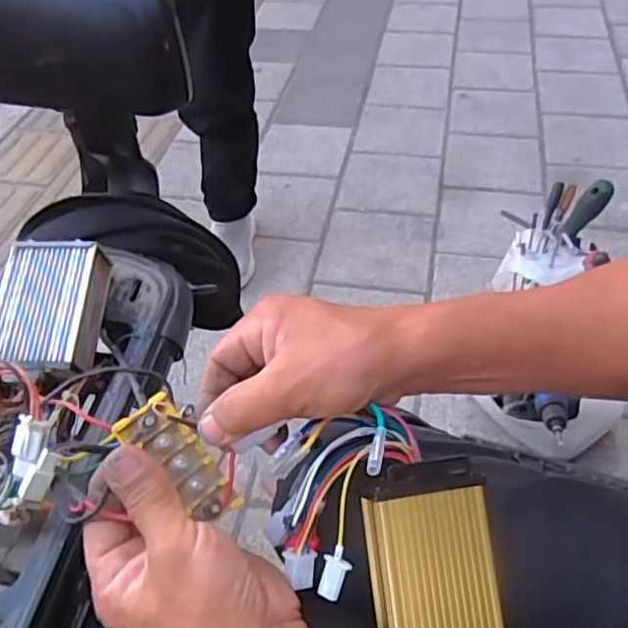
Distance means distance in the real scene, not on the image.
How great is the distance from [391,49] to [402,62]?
0.246 ft

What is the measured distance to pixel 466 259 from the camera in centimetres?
125.4

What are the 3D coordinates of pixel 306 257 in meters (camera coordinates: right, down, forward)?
(-0.015, -0.117, 1.267)

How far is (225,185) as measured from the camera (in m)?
1.17

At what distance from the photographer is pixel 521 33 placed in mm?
2051

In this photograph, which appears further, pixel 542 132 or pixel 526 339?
pixel 542 132

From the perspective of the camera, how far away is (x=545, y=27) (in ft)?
6.85

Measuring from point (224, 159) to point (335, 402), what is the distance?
87.0cm

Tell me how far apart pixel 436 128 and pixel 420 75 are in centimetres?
29.5

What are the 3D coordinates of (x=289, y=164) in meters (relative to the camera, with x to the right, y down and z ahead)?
(-0.059, -0.364, 1.492)

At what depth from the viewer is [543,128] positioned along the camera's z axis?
160.7 centimetres

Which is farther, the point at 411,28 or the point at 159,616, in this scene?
the point at 411,28

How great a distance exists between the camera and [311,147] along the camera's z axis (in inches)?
60.70

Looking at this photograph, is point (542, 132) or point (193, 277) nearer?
point (193, 277)

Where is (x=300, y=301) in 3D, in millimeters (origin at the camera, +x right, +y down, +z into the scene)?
(-8, -7, 353)

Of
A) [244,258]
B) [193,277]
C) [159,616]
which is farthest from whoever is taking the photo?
[244,258]

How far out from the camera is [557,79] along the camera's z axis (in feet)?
6.01

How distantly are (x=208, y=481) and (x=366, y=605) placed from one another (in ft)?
0.40

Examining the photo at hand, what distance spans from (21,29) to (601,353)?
1.344 feet

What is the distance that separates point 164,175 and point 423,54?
0.93 meters

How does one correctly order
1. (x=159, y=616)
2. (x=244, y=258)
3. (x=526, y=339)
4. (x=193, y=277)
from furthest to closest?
1. (x=244, y=258)
2. (x=193, y=277)
3. (x=526, y=339)
4. (x=159, y=616)

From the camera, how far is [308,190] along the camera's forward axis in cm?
143.0

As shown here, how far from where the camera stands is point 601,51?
1973 mm
